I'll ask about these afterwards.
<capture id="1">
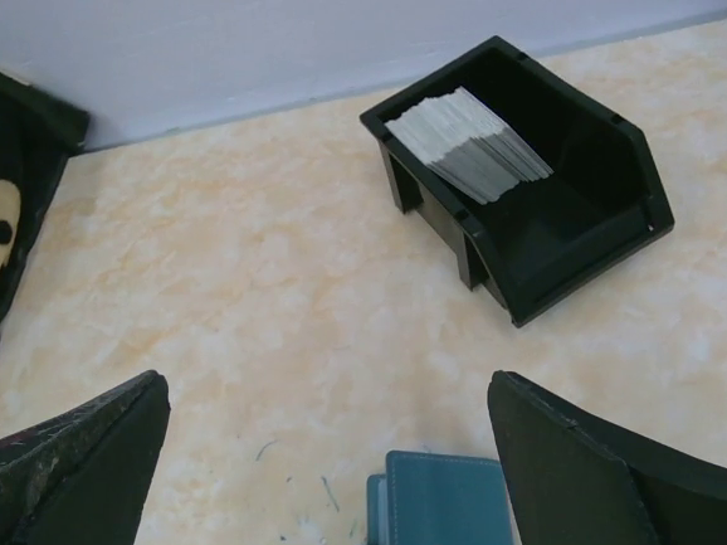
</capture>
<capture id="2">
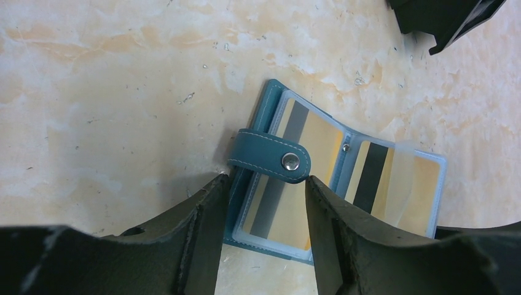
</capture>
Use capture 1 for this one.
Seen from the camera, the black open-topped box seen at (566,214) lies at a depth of 39 cm.
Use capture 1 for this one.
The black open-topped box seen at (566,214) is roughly 14 cm across.
